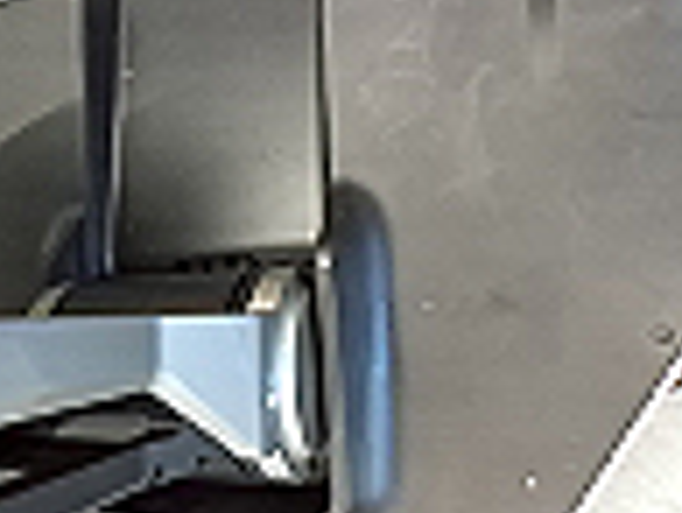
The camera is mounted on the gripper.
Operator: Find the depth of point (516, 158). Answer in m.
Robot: Around 0.386 m.
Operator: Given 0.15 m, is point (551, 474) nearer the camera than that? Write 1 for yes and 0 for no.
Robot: 0
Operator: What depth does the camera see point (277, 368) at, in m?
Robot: Around 0.327 m.
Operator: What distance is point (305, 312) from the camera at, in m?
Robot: Around 0.351 m.
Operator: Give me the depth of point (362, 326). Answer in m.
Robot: Around 0.382 m.
